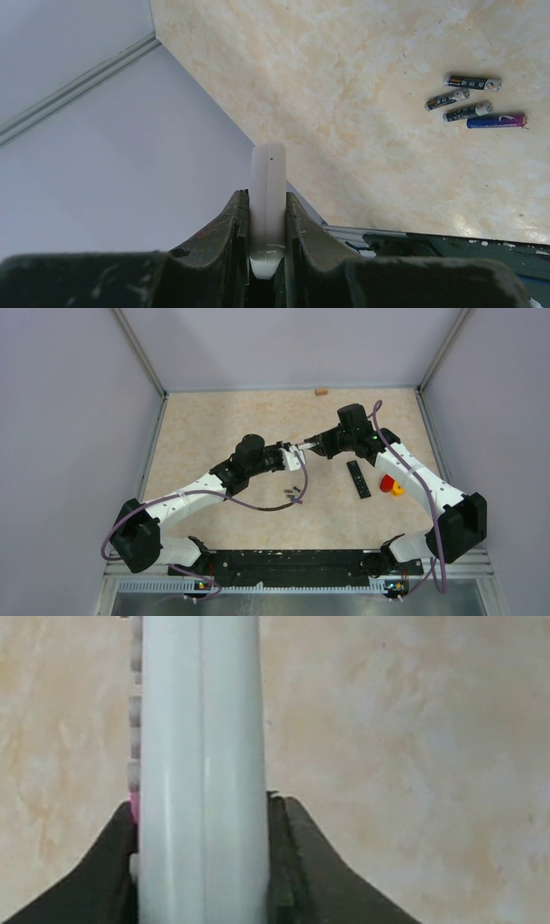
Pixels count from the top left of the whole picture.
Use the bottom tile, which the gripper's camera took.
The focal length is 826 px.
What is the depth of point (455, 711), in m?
0.338
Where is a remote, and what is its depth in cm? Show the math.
Position in the image: (204, 695)
Opposite edges: (130, 765), (263, 760)
Apparent span = √((263 − 130)² + (765 − 760)²) = 133 px
True span ≈ 1.7 cm
Distance = focal length × true span ÷ apparent span = 826 × 1.7 ÷ 133 = 10.6 cm
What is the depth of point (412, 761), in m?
0.344
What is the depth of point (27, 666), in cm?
51.4
